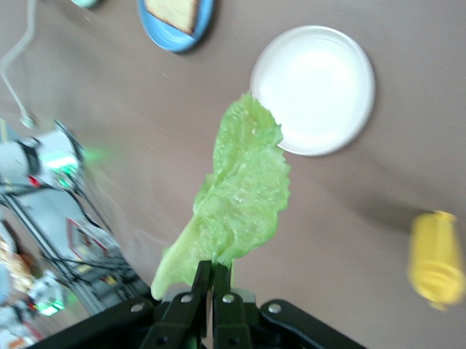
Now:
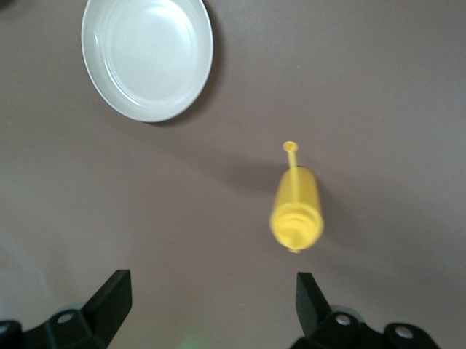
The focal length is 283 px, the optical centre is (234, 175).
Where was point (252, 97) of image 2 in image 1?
[400, 145]
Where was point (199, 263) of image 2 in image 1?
[319, 274]
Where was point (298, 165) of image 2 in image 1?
[437, 213]
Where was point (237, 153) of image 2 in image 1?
[375, 190]
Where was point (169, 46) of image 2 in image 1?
[327, 93]
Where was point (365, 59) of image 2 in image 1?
out of view
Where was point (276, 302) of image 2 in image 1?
[387, 326]
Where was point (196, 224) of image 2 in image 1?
[323, 241]
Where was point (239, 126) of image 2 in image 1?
[381, 168]
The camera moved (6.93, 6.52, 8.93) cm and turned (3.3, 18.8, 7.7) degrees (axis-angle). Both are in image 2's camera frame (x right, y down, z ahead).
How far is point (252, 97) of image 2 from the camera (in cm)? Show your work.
Match in image 1: (400, 145)
Lens distortion: small
Corrected for the turn = (400, 145) rotated by (-3.3, -18.8, -7.7) degrees = (288, 151)
Shift in y = 151 - 97 = 54 px
Pixels from centre = 151 - 175 = -24 px
Depth = (focal length · move down - pixels from centre · move ahead) / shift = (283 · 6.52 - (-24) · 8.93) / 54 = (1845.16 - (-214.32)) / 54 = 2059.48 / 54 = 38.1 cm
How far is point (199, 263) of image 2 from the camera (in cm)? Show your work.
Match in image 1: (319, 274)
Lens distortion: small
Corrected for the turn = (319, 274) rotated by (-3.3, -18.8, -7.7) degrees = (238, 281)
Shift in x = 238 - 199 = 39 px
Pixels from centre = 238 - 234 = 4 px
Depth = (focal length · move right - pixels from centre · move ahead) / shift = (283 · 6.93 - 4 · 8.93) / 39 = (1961.19 - 35.72) / 39 = 1925.47 / 39 = 49.4 cm
